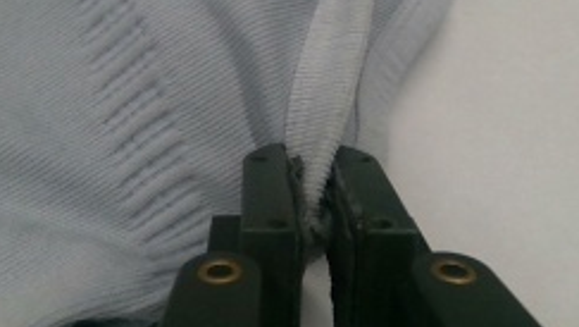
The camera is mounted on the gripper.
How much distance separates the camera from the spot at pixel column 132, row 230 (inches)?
4 inches, roughly.
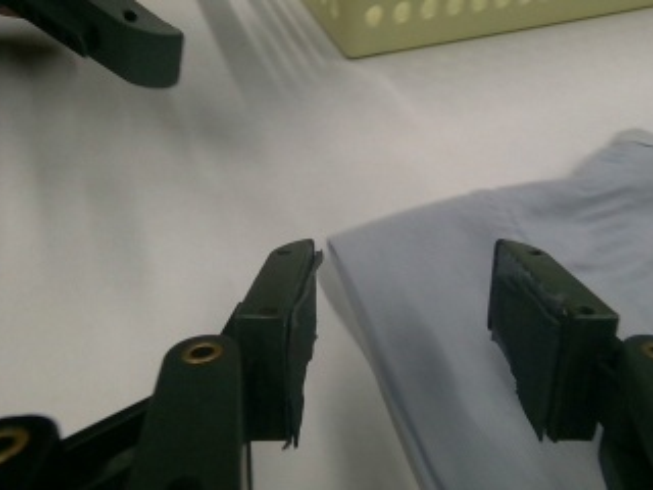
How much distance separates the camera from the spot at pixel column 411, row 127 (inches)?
8 inches, roughly.
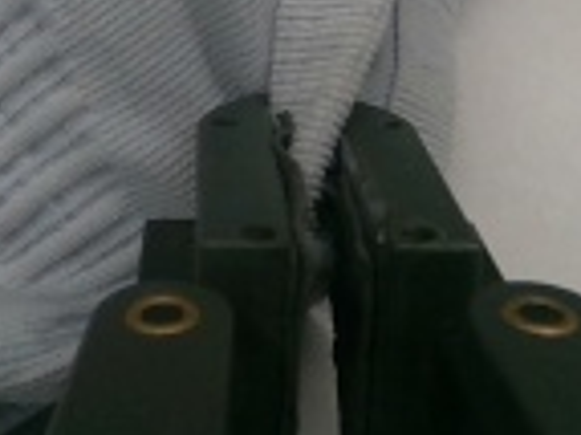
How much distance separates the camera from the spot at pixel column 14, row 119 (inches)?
3 inches, roughly.
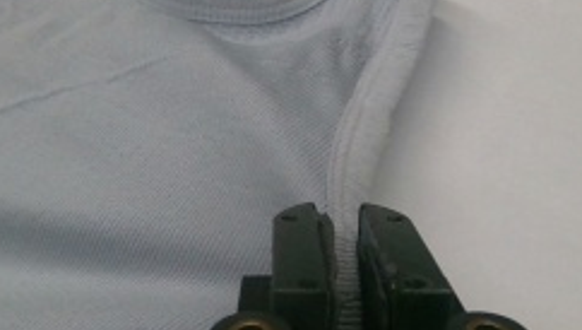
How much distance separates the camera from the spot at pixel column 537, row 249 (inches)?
6 inches, roughly.
